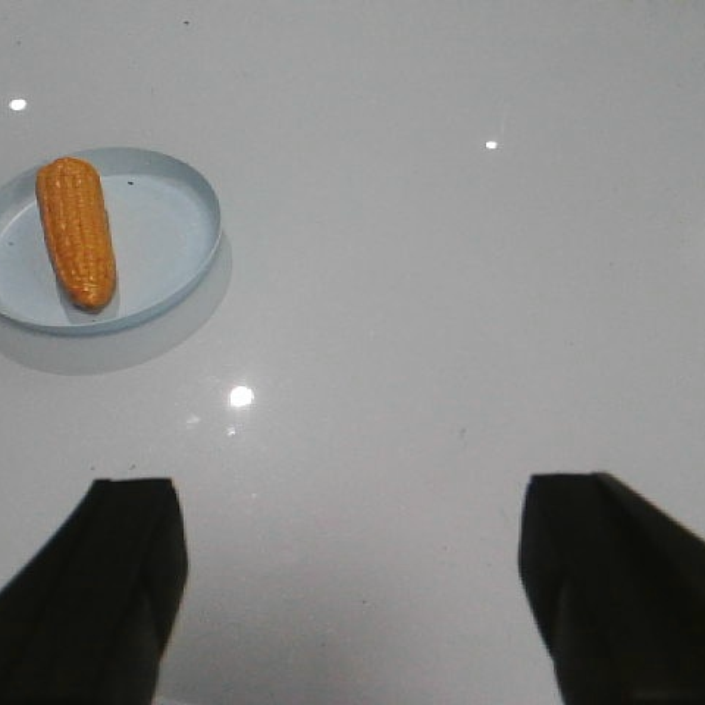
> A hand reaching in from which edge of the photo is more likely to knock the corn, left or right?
Left
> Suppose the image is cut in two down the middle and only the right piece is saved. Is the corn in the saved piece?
No
